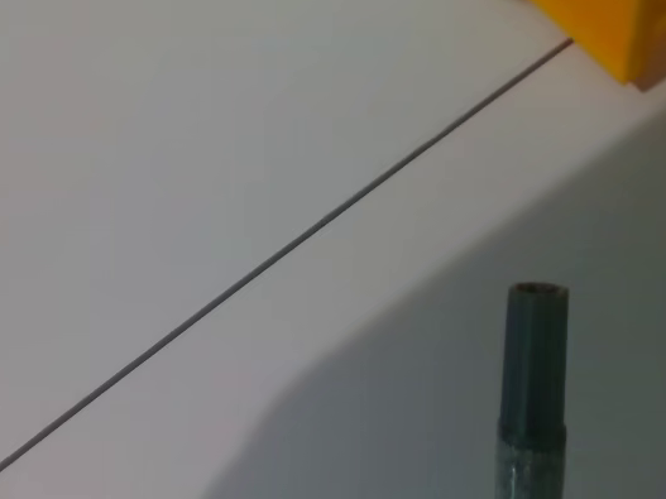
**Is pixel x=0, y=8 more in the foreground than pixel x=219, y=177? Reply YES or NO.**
NO

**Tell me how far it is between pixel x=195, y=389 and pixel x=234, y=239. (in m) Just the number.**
0.077

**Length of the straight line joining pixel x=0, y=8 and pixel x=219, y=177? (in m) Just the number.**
0.231

